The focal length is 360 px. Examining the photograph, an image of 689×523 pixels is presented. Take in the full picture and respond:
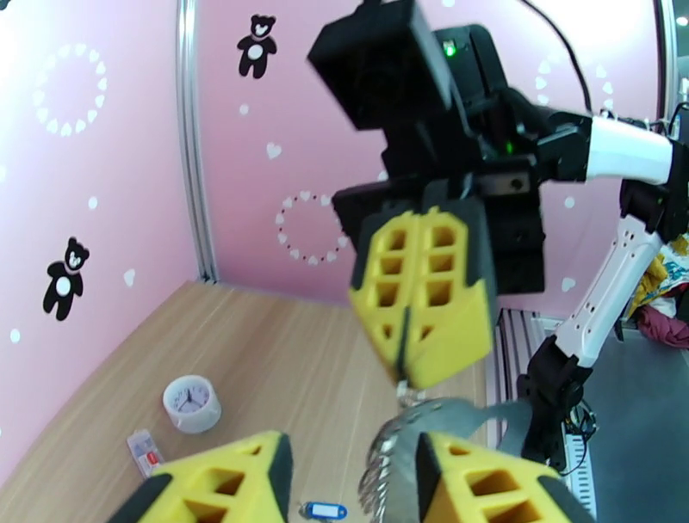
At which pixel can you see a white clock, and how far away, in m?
(192, 403), 0.471 m

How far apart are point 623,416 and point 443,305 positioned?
593 mm

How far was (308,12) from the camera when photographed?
22.38 inches

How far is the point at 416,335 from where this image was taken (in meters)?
0.116

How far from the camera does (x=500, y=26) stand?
491mm

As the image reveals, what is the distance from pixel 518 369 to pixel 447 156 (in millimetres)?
533

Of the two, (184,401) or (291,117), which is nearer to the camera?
(184,401)

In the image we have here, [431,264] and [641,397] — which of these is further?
[641,397]

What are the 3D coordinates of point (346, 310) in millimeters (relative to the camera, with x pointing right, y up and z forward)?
(-13, -84, 741)

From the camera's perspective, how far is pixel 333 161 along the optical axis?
0.710 meters

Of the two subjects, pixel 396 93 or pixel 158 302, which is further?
pixel 158 302

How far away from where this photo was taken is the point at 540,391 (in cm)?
42.6

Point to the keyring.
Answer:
[325,511]

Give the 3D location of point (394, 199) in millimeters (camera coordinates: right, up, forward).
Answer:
(19, 32, 165)

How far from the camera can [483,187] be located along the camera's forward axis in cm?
15.7

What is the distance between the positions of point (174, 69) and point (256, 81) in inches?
8.62

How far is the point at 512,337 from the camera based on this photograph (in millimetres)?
655

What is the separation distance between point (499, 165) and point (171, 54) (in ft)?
2.674

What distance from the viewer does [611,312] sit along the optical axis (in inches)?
13.99
